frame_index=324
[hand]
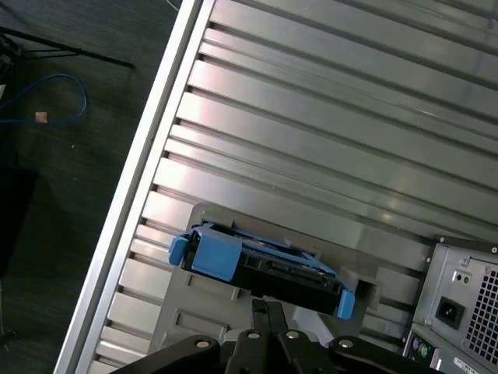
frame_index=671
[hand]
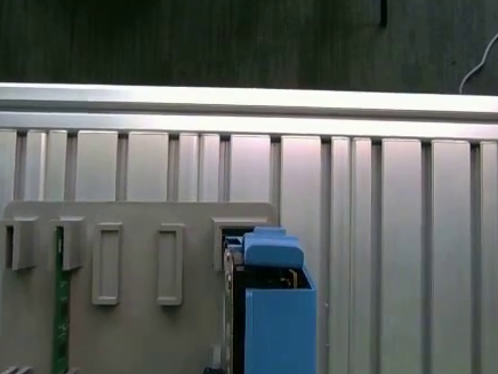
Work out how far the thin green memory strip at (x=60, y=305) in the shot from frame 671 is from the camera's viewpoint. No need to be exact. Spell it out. twelve inches
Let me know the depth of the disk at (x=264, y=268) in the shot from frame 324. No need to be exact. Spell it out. eight inches
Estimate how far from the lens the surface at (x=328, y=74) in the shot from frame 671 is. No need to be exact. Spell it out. forty-eight inches
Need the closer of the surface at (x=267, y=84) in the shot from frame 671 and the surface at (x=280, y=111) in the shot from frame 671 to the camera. the surface at (x=280, y=111) in the shot from frame 671
